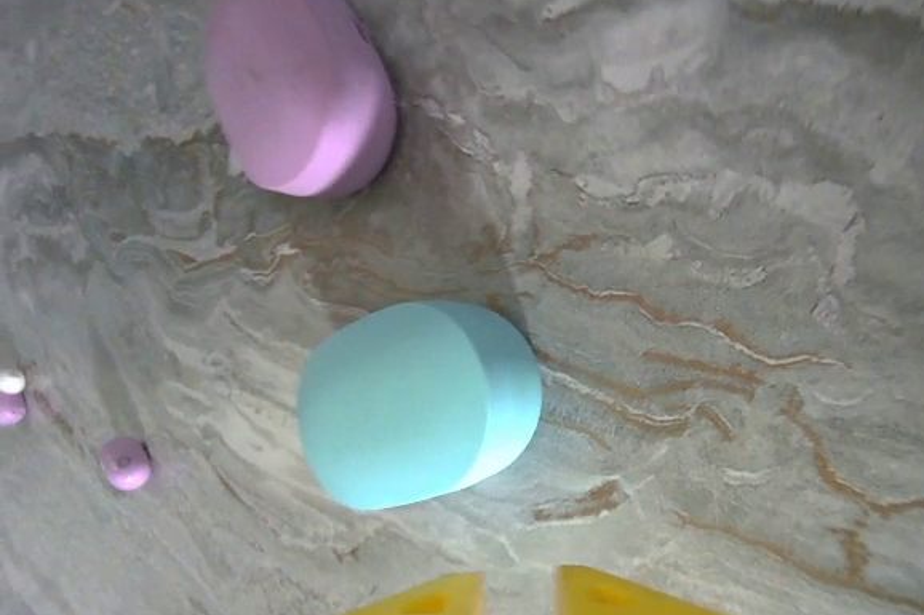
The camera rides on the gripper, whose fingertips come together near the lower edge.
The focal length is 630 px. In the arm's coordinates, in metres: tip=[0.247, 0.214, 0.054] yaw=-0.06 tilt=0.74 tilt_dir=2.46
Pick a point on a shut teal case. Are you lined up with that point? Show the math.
Shut teal case: pixel (419, 404)
Going straight down, the gripper lands at: (640, 529)
Offset right in the image ≈ -0.034 m
Offset up in the image ≈ 0.027 m
Image right, in the arm's axes = (cos(yaw), sin(yaw)) = (cos(-0.06), sin(-0.06)) = (0.998, -0.060)
Image up, in the arm's axes = (-sin(yaw), cos(yaw)) = (0.060, 0.998)
Move = offset right × image right + offset up × image up = -0.034 × (0.998, -0.060) + 0.027 × (0.060, 0.998) = (-0.032, 0.029) m
Goal = tip + move = (0.247, 0.214) + (-0.032, 0.029) = (0.215, 0.243) m
Length of the move = √((-0.032)² + 0.029²) = 0.043 m
Lined up (within 0.02 m)? 0.043 ≥ 0.02, so no
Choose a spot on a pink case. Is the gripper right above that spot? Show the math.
Pink case: pixel (302, 88)
Going straight down, the gripper lands at: (640, 529)
Offset right in the image ≈ -0.064 m
Offset up in the image ≈ 0.095 m
Image right, in the arm's axes = (cos(yaw), sin(yaw)) = (cos(-0.06), sin(-0.06)) = (0.998, -0.060)
Image up, in the arm's axes = (-sin(yaw), cos(yaw)) = (0.060, 0.998)
Move = offset right × image right + offset up × image up = -0.064 × (0.998, -0.060) + 0.095 × (0.060, 0.998) = (-0.058, 0.099) m
Goal = tip + move = (0.247, 0.214) + (-0.058, 0.099) = (0.189, 0.313) m
Length of the move = √((-0.058)² + 0.099²) = 0.115 m
Lined up (within 0.02 m)? 0.115 ≥ 0.02, so no
